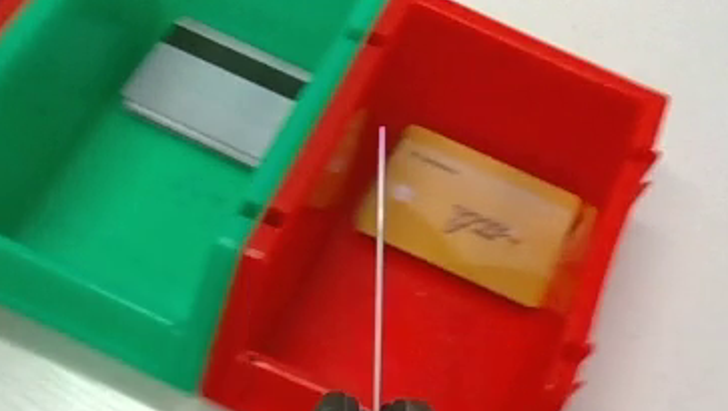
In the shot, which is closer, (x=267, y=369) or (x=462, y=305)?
(x=267, y=369)

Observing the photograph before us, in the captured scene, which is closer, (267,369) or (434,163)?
(267,369)

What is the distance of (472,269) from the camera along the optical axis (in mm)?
378

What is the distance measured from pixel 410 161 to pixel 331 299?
0.077m

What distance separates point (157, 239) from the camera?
1.243 feet

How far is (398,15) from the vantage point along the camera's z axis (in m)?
0.352

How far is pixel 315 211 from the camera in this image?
1.097 feet

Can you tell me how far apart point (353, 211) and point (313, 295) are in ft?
0.145

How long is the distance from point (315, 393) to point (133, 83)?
0.181 m

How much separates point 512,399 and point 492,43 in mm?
143

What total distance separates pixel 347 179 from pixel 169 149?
0.290 ft

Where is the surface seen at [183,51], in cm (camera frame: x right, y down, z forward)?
(-8.4, -7.1, 41.9)

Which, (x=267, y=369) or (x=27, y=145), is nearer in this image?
(x=267, y=369)

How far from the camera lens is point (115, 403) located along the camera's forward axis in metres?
0.343

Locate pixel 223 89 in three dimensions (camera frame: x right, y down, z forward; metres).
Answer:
(-0.065, -0.053, 0.411)

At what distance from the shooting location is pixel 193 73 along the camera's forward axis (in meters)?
0.414

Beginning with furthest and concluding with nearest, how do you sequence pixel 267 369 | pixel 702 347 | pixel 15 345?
pixel 702 347 > pixel 15 345 > pixel 267 369

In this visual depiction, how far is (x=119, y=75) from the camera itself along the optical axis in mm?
407

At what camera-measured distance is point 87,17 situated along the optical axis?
1.202 feet

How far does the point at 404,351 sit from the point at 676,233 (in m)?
0.148

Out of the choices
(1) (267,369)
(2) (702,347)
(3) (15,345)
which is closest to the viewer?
(1) (267,369)

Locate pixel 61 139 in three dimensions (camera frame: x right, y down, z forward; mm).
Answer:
(-130, -28, 381)

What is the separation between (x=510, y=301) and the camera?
1.243 feet
